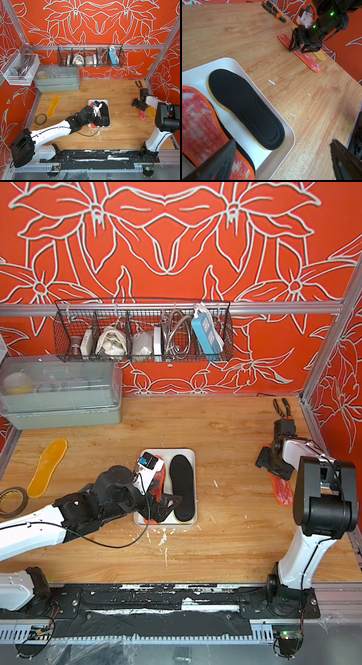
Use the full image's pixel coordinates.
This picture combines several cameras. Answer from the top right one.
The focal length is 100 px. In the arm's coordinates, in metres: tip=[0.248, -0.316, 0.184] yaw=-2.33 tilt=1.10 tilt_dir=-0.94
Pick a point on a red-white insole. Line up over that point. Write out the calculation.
Red-white insole: at (193, 121)
Where the gripper would land: (257, 153)
Gap right in the image ≈ -0.128 m
Gap up in the image ≈ 0.044 m
Image right, in the arm's axes = (cos(yaw), sin(yaw)) = (cos(-2.33), sin(-2.33)) = (-0.688, -0.725)
Image up, in the arm's axes = (-sin(yaw), cos(yaw)) = (0.725, -0.688)
Move = gap right · image right + gap up · image up = -0.128 · (-0.688, -0.725) + 0.044 · (0.725, -0.688) = (0.120, 0.063) m
Target = tip + move = (0.248, -0.316) + (0.120, 0.063) = (0.368, -0.253) m
Distance to move = √(0.120² + 0.063²) = 0.136 m
Lined up before moving (within 0.02 m)? 0.136 ≥ 0.02, so no
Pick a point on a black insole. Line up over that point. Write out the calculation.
Black insole: at (245, 107)
Where the gripper would land: (257, 153)
Gap right in the image ≈ -0.042 m
Gap up in the image ≈ 0.086 m
Image right, in the arm's axes = (cos(yaw), sin(yaw)) = (cos(-2.33), sin(-2.33)) = (-0.688, -0.725)
Image up, in the arm's axes = (-sin(yaw), cos(yaw)) = (0.725, -0.688)
Move = gap right · image right + gap up · image up = -0.042 · (-0.688, -0.725) + 0.086 · (0.725, -0.688) = (0.091, -0.029) m
Target = tip + move = (0.248, -0.316) + (0.091, -0.029) = (0.339, -0.345) m
Distance to move = √(0.091² + (-0.029)²) = 0.096 m
Lined up before moving (within 0.02 m)? 0.096 ≥ 0.02, so no
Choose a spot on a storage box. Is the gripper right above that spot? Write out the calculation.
Storage box: at (190, 73)
Where the gripper would land: (257, 153)
Gap right in the image ≈ -0.170 m
Gap up in the image ≈ 0.138 m
Image right, in the arm's axes = (cos(yaw), sin(yaw)) = (cos(-2.33), sin(-2.33)) = (-0.688, -0.725)
Image up, in the arm's axes = (-sin(yaw), cos(yaw)) = (0.725, -0.688)
Move = gap right · image right + gap up · image up = -0.170 · (-0.688, -0.725) + 0.138 · (0.725, -0.688) = (0.217, 0.028) m
Target = tip + move = (0.248, -0.316) + (0.217, 0.028) = (0.465, -0.288) m
Distance to move = √(0.217² + 0.028²) = 0.219 m
Lined up (within 0.02 m)? 0.219 ≥ 0.02, so no
